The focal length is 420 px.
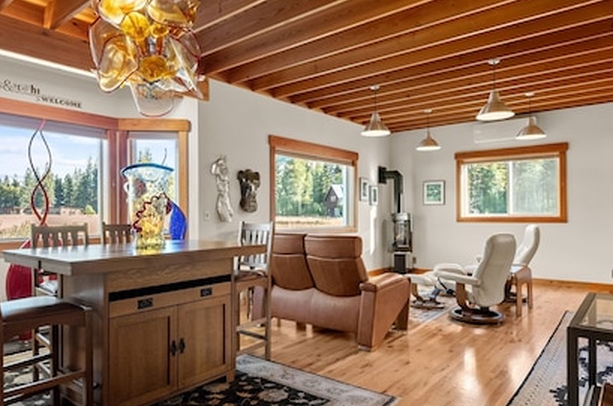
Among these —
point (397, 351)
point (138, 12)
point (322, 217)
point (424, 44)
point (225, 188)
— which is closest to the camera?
point (138, 12)

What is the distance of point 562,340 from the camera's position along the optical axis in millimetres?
3802

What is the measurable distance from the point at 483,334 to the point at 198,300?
2814 mm

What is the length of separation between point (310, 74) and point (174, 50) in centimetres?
276

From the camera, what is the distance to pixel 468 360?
326 centimetres

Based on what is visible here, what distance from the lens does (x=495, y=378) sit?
292 cm

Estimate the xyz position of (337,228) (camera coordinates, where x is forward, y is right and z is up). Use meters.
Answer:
(7.17, 0.52, -0.44)

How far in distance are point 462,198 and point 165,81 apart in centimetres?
635

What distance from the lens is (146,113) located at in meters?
2.82

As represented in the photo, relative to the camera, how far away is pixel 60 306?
200cm

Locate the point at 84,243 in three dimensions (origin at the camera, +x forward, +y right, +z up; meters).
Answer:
(3.17, -1.73, -0.32)

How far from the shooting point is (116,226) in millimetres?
3475

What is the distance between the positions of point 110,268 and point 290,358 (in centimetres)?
178

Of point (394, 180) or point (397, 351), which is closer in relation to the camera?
point (397, 351)

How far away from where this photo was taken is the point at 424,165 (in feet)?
26.7

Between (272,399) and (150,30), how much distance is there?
227cm

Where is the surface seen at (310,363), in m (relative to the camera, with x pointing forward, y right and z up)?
(3.15, 0.03, -1.22)

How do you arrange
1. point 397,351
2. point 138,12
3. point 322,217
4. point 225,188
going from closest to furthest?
point 138,12 < point 397,351 < point 225,188 < point 322,217

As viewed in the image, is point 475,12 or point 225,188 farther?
point 225,188

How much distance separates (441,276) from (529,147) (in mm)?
3741

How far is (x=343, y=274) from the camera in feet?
11.7

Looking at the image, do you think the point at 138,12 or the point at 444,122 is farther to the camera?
the point at 444,122

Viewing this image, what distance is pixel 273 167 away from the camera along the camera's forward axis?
19.3 ft
